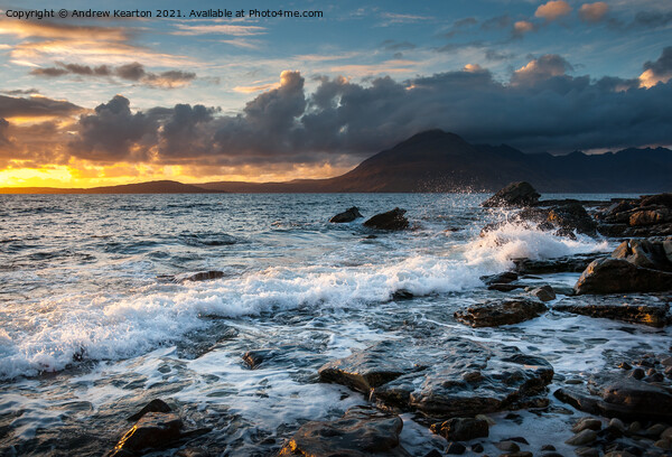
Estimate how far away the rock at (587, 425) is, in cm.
387.3
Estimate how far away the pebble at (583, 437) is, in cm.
368.4
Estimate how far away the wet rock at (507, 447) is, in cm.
362.9
